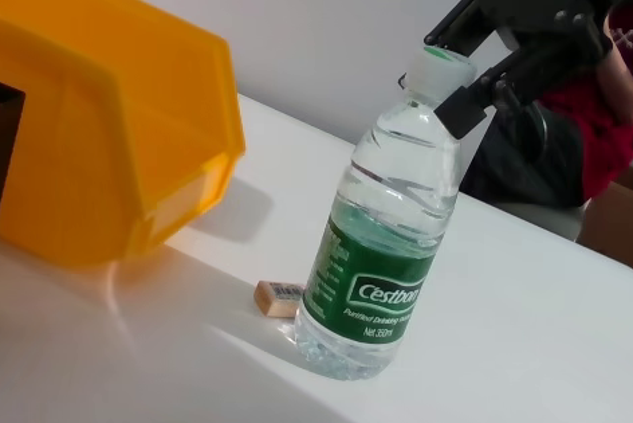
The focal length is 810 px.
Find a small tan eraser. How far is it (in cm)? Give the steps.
Position in the image: (279, 298)
Edge pixels: (275, 318), (279, 282)
Apparent size = √((279 − 275)² + (318 − 282)²) = 36 px
True size ≈ 2.2 cm
Depth = focal length × true size ÷ apparent size = 810 × 2.2 ÷ 36 = 49.5 cm
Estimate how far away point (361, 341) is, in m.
0.42
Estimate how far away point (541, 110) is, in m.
1.91
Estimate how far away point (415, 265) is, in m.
0.40
